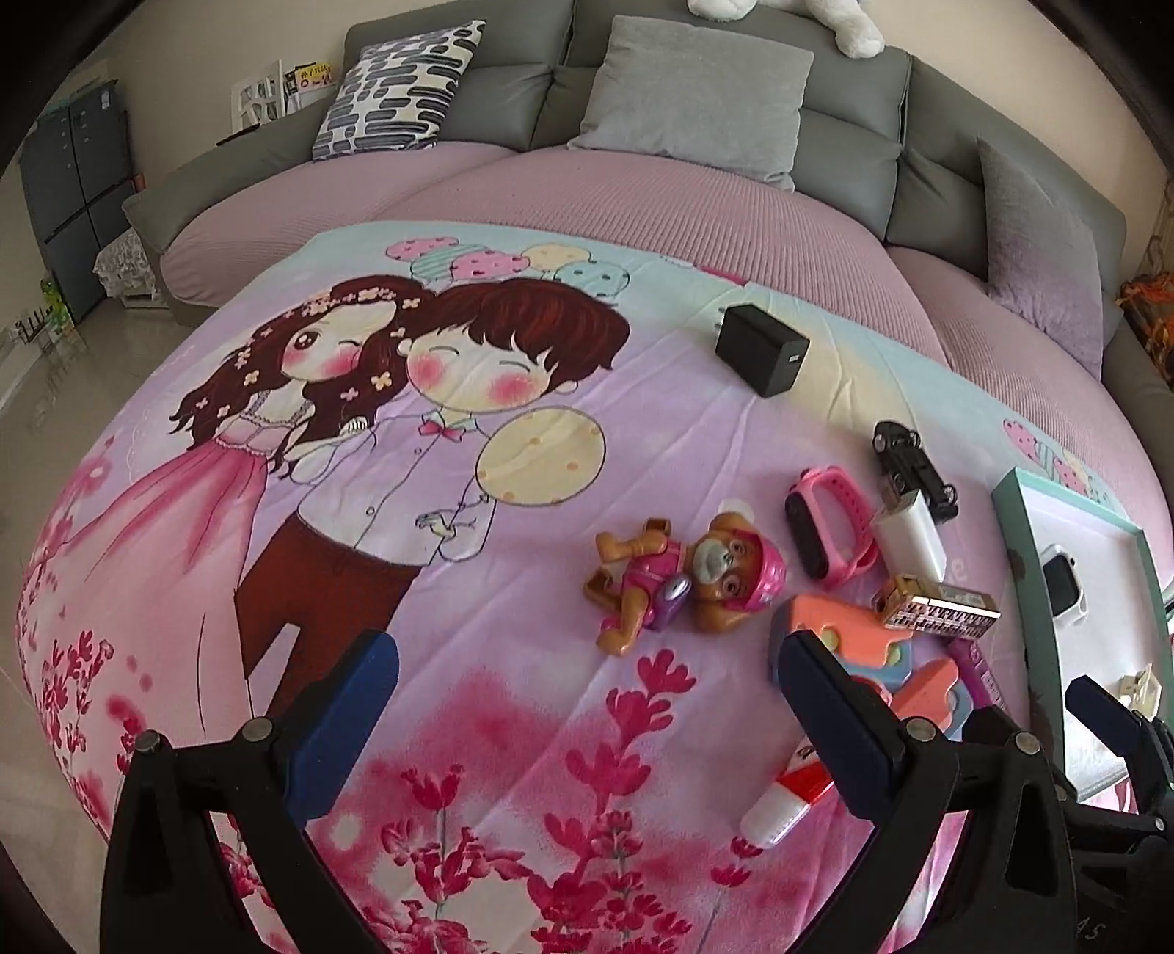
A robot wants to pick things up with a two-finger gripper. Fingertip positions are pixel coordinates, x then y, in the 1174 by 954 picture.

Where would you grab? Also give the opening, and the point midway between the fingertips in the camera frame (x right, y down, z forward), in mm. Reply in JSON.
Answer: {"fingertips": [[657, 522], [703, 660]], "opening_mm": 62, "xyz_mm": [38, 33, 176]}

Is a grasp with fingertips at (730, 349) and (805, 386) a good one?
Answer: No

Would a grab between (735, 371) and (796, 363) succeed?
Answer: Yes

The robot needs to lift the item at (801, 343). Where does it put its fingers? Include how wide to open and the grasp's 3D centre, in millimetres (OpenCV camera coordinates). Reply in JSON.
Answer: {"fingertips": [[712, 321], [807, 398]], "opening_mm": 86, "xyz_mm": [112, -97, 267]}

